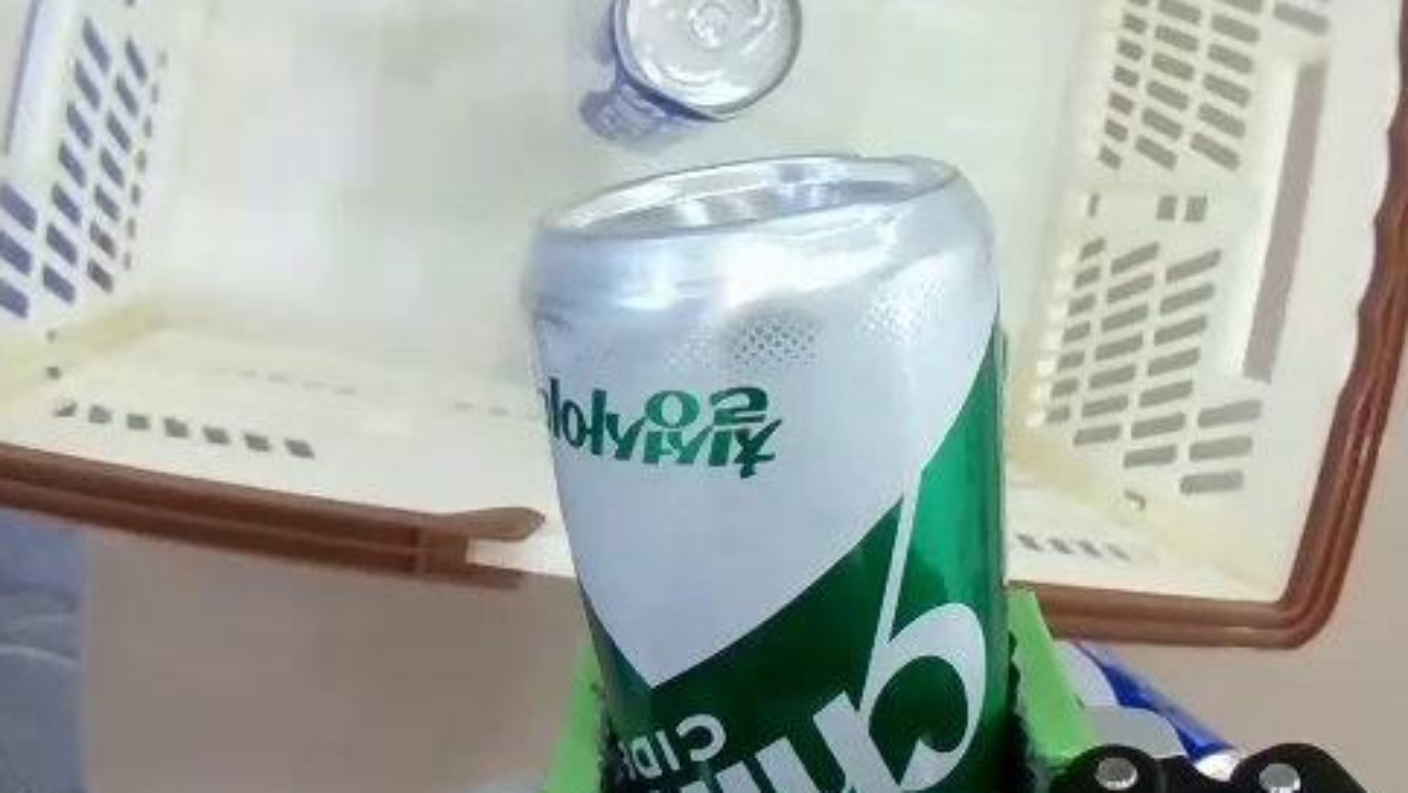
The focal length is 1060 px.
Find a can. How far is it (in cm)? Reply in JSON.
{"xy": [768, 336], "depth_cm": 9.2}
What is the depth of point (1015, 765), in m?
0.118
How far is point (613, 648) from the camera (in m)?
0.108
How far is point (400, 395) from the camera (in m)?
0.341
